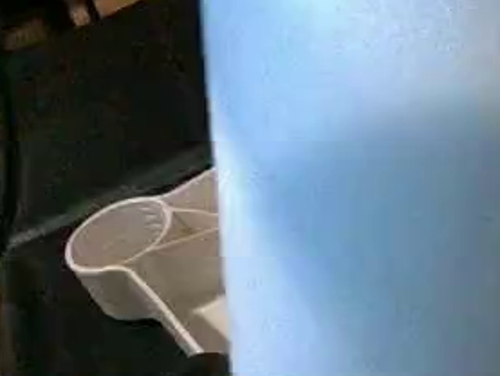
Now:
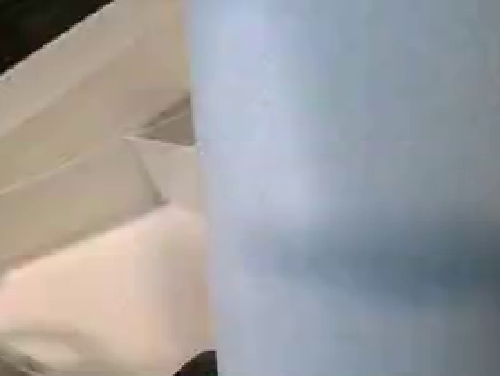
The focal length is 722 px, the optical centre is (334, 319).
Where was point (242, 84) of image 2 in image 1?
moved
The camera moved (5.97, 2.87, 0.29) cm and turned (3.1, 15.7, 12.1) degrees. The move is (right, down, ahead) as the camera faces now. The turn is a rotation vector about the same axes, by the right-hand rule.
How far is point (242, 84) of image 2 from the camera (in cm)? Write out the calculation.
In image 1: it moved, so can't triangulate
Depth ≈ 5.1 cm
